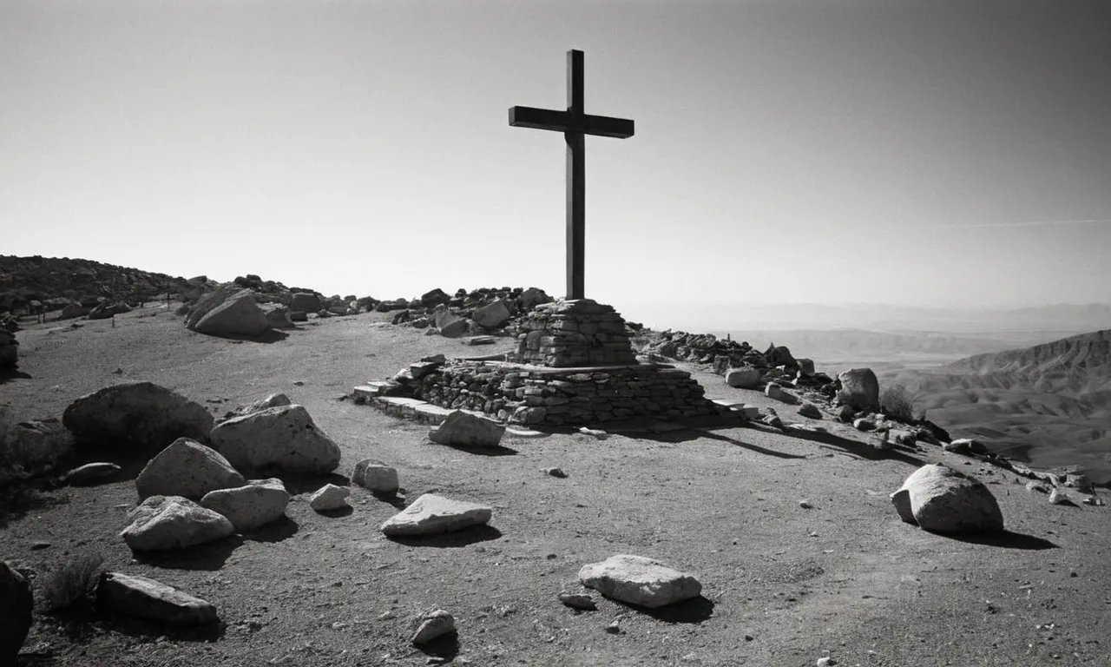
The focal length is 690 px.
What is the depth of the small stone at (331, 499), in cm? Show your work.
Opposite edges: (309, 497), (349, 497)
Actual size ≈ 33.1 cm
Size in pixels = 349 - 309 = 40 px
Depth = focal length × actual size / size in pixels = 690 × 33.1 / 40 = 571.0 cm
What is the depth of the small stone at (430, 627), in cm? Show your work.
Opposite edges: (410, 639), (455, 620)
Actual size ≈ 25.9 cm
Size in pixels = √((455 - 410)² + (639 - 620)²) = 49 px
Depth = focal length × actual size / size in pixels = 690 × 25.9 / 49 = 364.7 cm
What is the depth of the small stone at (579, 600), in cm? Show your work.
Opposite edges: (560, 601), (595, 602)
Actual size ≈ 20.7 cm
Size in pixels = √((595 - 560)² + (602 - 601)²) = 35 px
Depth = focal length × actual size / size in pixels = 690 × 20.7 / 35 = 408.1 cm
